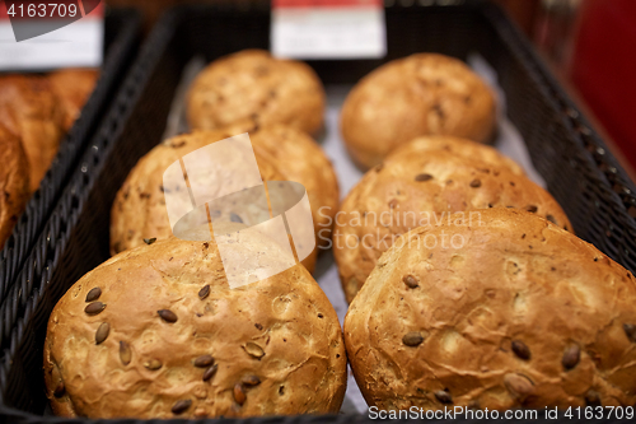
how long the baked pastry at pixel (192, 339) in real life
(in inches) 4.9in.
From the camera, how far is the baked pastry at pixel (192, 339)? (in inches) 10.8in.
